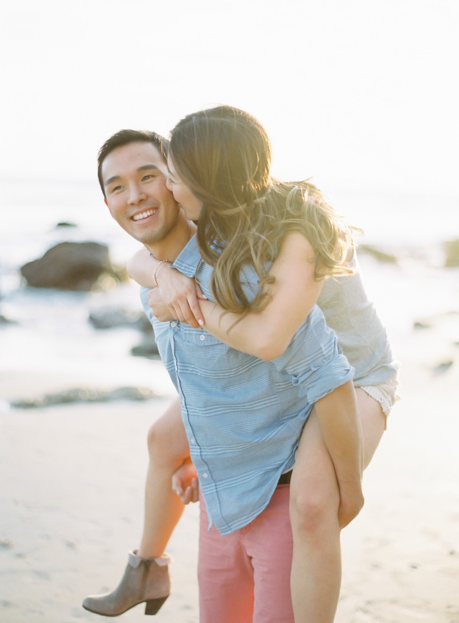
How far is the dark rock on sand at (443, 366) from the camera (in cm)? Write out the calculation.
Endpoints: (433, 373), (453, 361)
True size ~ 24.2 cm
Size in the image = sqrt((453 - 433)**2 + (373 - 361)**2) = 23 px
Focal length ~ 720 px
Distance from the camera = focal length * true size / size in the image = 720 * 24.2 / 23 = 757.6 cm
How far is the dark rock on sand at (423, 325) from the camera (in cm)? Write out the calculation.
Endpoints: (413, 325), (430, 325)
True size ~ 24.2 cm
Size in the image = 430 - 413 = 17 px
Distance from the camera = focal length * true size / size in the image = 720 * 24.2 / 17 = 1024.9 cm
